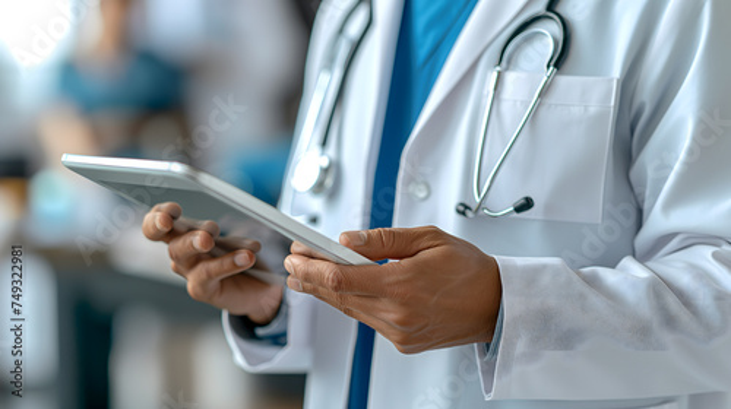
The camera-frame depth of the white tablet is twenty-two inches.
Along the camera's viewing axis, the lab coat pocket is twenty-six inches out.
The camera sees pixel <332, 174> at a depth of thirty-one inches.
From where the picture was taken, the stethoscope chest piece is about thirty-one inches away.
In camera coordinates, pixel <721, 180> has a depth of twenty-five inches.
